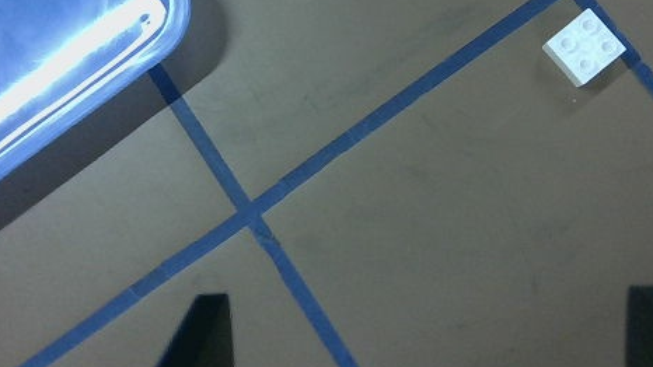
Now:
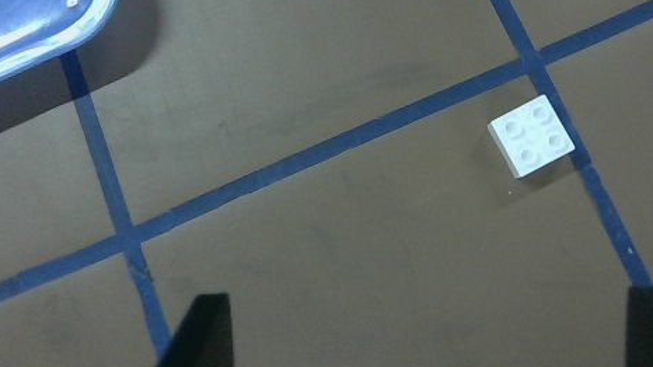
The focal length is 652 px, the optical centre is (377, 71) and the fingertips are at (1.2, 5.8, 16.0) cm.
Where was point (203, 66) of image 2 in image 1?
[276, 50]
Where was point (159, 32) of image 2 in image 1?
[229, 29]
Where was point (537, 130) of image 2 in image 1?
[589, 41]
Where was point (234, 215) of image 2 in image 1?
[337, 172]
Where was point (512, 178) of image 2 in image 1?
[574, 87]
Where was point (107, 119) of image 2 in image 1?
[203, 115]
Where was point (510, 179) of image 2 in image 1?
[573, 89]
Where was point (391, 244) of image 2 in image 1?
[480, 168]
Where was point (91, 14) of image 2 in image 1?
[173, 24]
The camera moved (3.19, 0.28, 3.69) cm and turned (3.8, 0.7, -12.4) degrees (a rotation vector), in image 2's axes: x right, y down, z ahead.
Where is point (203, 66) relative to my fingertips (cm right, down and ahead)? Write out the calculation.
In image 1: (276, 50)
Lens distortion: small
Corrected for the turn = (276, 50) rotated by (-3.8, -0.7, 12.4) degrees = (270, 71)
Disparity in x = 270 - 203 = 67 px
Pixels from centre = 270 - 377 = -107 px
Depth = (focal length * move right - pixels from centre * move ahead) / disparity = (652 * 3.19 - (-107) * 3.69) / 67 = (2079.88 - (-394.83)) / 67 = 2474.71 / 67 = 36.9 cm
Right of the camera = (x - centre x) * depth / focal length = (203 - 377) * 36.9 / 652 = -9.8 cm
Down from the camera = (y - centre y) * depth / focal length = (66 - 71) * 36.9 / 652 = -0.3 cm
Offset = (right, down, depth) - fingertips = (-9.8, -0.3, 36.9) - (1.2, 5.8, 16.0) = (-11.0, -6.1, 20.9) cm
Between the fingers? no
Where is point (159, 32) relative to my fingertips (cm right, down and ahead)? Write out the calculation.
In image 1: (229, 29)
Lens distortion: small
Corrected for the turn = (229, 29) rotated by (-3.8, -0.7, 12.4) degrees = (229, 40)
Disparity in x = 229 - 159 = 70 px
Pixels from centre = 229 - 377 = -148 px
Depth = (focal length * move right - pixels from centre * move ahead) / disparity = (652 * 3.19 - (-148) * 3.69) / 70 = (2079.88 - (-546.12)) / 70 = 2626 / 70 = 37.5 cm
Right of the camera = (x - centre x) * depth / focal length = (159 - 377) * 37.5 / 652 = -12.5 cm
Down from the camera = (y - centre y) * depth / focal length = (32 - 71) * 37.5 / 652 = -2.2 cm
Offset = (right, down, depth) - fingertips = (-12.5, -2.2, 37.5) - (1.2, 5.8, 16.0) = (-13.7, -8.0, 21.5) cm
Between the fingers? no
